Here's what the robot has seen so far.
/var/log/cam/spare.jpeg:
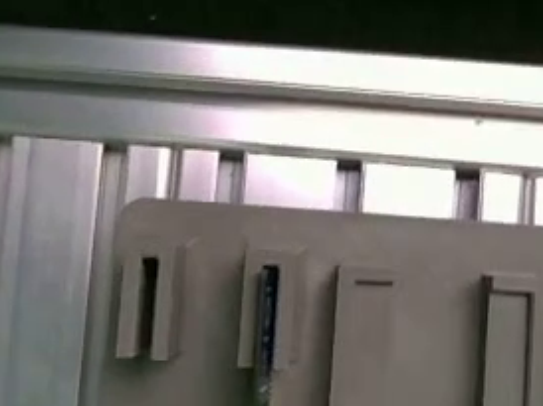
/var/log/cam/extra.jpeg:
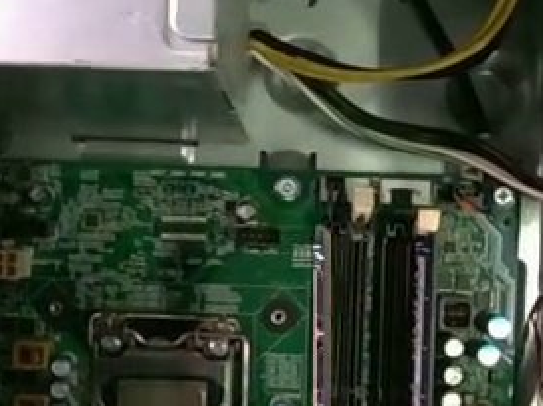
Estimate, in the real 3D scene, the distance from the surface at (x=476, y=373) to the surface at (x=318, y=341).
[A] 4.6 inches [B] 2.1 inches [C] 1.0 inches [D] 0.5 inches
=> [B]
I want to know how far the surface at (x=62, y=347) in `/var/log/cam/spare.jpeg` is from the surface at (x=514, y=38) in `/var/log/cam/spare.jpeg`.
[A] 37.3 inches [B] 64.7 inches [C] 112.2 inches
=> [A]
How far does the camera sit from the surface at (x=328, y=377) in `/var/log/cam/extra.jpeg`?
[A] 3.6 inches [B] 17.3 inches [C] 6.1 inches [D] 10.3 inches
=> [D]
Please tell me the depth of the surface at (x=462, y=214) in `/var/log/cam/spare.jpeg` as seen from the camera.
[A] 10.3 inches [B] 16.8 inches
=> [A]
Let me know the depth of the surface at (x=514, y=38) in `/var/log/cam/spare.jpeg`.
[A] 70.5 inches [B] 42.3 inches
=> [B]
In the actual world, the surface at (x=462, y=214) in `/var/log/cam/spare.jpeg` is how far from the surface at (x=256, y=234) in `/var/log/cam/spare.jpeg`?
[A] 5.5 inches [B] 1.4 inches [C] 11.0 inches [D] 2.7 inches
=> [D]
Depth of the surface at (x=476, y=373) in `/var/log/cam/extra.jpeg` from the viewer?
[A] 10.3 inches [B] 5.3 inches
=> [A]
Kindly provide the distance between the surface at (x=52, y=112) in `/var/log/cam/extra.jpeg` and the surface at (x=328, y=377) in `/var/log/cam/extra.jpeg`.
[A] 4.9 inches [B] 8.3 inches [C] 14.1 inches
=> [A]
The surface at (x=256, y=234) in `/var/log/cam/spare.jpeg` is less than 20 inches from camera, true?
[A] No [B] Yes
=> [B]
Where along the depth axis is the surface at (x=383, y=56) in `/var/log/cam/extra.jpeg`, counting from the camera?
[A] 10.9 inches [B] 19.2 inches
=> [A]
